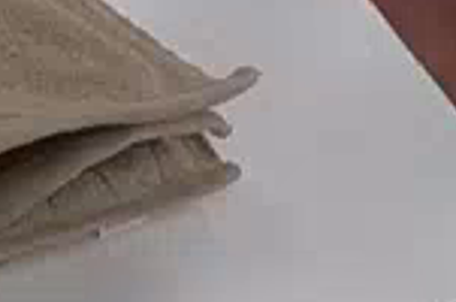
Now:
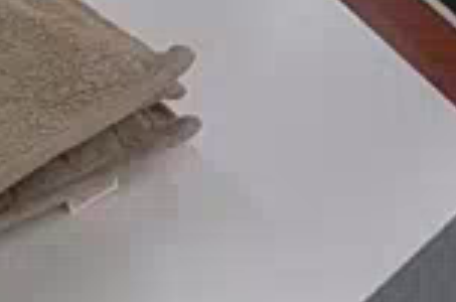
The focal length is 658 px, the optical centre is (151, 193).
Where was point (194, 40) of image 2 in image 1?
[251, 68]
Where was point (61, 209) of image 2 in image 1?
[92, 235]
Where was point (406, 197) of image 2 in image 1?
[438, 256]
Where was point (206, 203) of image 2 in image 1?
[238, 240]
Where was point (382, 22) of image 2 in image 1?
[447, 41]
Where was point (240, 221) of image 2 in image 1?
[268, 263]
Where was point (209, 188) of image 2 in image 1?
[243, 225]
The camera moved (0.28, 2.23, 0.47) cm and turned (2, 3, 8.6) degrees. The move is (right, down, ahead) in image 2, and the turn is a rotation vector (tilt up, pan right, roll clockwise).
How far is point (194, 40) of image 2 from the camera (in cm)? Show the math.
Same point in image 1: (251, 68)
Lens distortion: small
Without the rotation = (251, 68) rotated by (-2, -3, -8.6) degrees = (198, 81)
Parallax in y = 81 − 40 = 41 px
Pixels from centre = 81 − 193 = -112 px
Depth = (focal length × move down − pixels from centre × move ahead) / parallax = (658 × 2.23 − (-112) × 0.47) / 41 = (1467.34 − (-52.64)) / 41 = 1519.98 / 41 = 37.1 cm
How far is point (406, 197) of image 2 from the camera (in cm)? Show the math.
Same point in image 1: (438, 256)
Lens distortion: small
Without the rotation = (438, 256) rotated by (-2, -3, -8.6) degrees = (406, 237)
Parallax in y = 237 − 197 = 40 px
Pixels from centre = 237 − 193 = 44 px
Depth = (focal length × move down − pixels from centre × move ahead) / parallax = (658 × 2.23 − 44 × 0.47) / 40 = (1467.34 − 20.68) / 40 = 1446.66 / 40 = 36.2 cm
